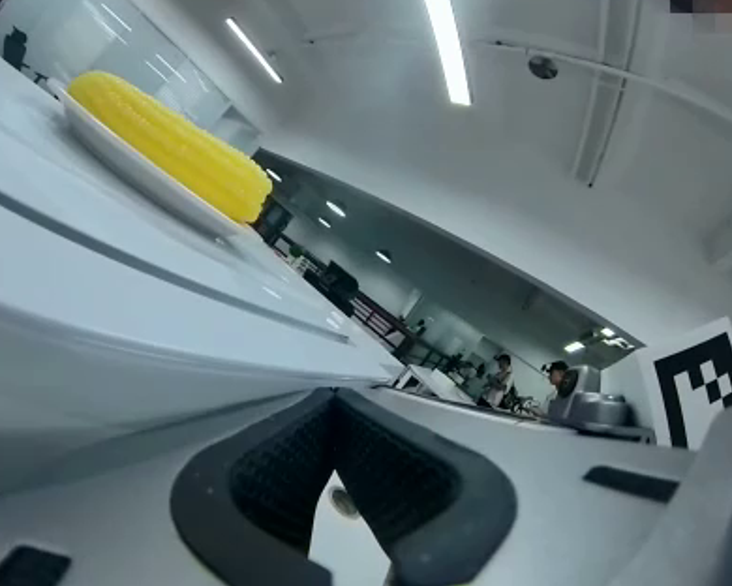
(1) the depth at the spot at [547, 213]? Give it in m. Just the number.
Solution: 2.79
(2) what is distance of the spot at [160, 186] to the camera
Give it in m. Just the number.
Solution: 0.11
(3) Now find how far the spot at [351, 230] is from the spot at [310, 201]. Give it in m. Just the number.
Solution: 1.02
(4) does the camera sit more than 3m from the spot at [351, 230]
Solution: yep
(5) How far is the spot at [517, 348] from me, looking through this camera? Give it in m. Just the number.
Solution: 5.36
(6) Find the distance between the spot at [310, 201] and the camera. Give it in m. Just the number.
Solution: 5.39
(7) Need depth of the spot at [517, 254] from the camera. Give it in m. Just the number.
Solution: 2.88
